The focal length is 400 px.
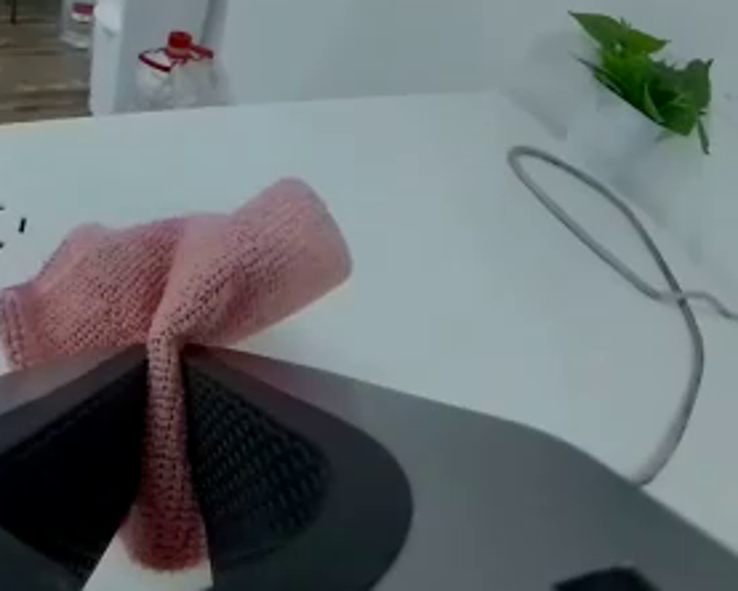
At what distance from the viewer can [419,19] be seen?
63.1 cm

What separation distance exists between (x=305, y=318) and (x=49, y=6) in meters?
2.602

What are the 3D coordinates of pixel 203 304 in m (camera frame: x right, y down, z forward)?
(-0.043, 0.004, 0.107)

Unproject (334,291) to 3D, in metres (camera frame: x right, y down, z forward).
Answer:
(-0.017, -0.002, 0.215)

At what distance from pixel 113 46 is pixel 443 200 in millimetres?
1105

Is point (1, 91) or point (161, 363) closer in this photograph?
point (161, 363)

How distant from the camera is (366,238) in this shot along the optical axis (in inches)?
9.84

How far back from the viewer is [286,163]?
0.837ft

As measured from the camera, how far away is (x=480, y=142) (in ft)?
1.382

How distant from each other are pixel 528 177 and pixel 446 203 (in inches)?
5.92

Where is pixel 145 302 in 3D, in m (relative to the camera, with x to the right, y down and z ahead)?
(-0.060, 0.005, 0.104)

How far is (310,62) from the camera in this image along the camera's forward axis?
2.646ft

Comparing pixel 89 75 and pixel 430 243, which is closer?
pixel 430 243

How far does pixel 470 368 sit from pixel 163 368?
169 millimetres

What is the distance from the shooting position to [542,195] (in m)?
0.401

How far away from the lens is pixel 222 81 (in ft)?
3.298

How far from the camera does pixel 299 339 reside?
189mm

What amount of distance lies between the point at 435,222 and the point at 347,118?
0.386 ft

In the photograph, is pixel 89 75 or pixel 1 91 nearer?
pixel 1 91

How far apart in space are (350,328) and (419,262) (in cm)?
7.5

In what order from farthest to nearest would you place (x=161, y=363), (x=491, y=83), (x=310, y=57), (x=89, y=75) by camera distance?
(x=89, y=75) → (x=310, y=57) → (x=491, y=83) → (x=161, y=363)

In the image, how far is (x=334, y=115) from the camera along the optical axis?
1.058 feet

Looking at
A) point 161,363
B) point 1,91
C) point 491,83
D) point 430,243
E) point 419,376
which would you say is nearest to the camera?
point 161,363
